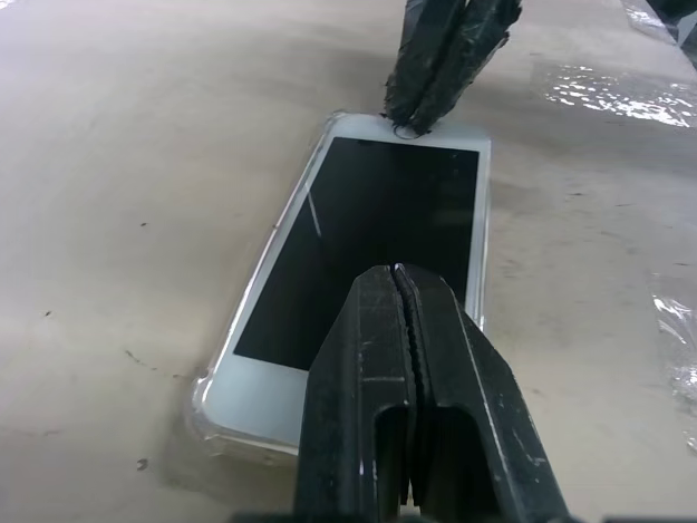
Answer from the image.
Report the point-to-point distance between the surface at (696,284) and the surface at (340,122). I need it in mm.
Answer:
123 millimeters
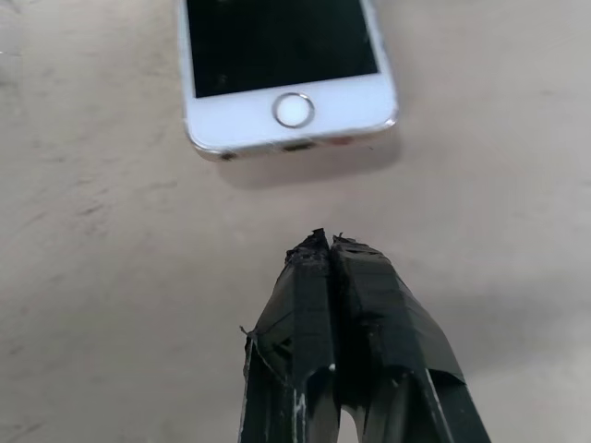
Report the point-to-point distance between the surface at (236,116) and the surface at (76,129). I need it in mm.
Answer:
55 millimeters
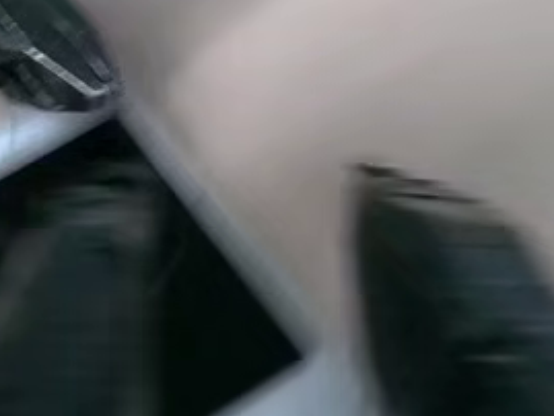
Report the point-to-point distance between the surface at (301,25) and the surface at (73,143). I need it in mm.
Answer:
66 millimeters
